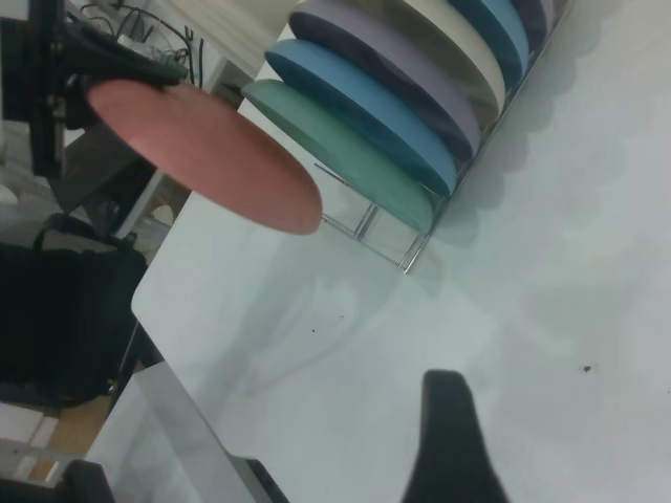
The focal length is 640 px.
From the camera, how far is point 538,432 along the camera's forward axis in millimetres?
438

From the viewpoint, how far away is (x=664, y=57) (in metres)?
0.480

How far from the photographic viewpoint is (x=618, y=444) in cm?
39.9

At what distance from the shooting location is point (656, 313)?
41.3 cm

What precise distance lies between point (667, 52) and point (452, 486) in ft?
1.620

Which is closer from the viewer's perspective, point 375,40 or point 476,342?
point 375,40

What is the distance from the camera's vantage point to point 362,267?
0.627 meters

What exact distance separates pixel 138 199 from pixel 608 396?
48.71 inches

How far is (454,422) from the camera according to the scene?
10.2cm

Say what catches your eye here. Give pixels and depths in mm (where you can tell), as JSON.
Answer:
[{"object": "pink plate", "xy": [210, 153]}, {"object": "rack", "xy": [377, 225], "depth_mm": 634}]

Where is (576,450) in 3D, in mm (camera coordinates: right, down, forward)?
(159, 125, 416)

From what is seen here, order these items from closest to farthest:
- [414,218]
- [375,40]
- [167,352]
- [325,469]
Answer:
[375,40]
[414,218]
[325,469]
[167,352]

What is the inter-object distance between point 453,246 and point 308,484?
0.247m

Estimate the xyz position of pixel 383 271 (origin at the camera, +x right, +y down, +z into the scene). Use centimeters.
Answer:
(5.1, 1.4, 60.5)

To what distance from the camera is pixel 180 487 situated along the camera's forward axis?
4.236 feet

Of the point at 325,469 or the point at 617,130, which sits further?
the point at 325,469

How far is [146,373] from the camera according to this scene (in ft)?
5.109

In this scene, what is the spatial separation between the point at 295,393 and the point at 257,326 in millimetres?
114
